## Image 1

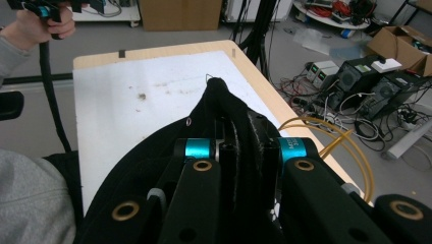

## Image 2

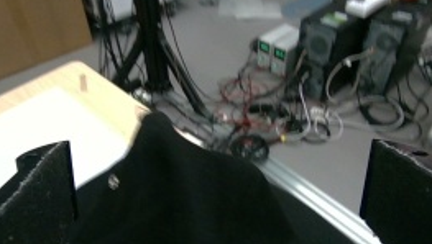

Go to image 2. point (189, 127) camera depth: 1.52 m.
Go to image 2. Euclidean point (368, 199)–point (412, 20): 1.60 m.
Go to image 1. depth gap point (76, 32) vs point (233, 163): 1.79 m.
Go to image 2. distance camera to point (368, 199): 0.10 m.
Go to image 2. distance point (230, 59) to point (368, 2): 0.70 m.
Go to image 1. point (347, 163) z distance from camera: 1.37 m.
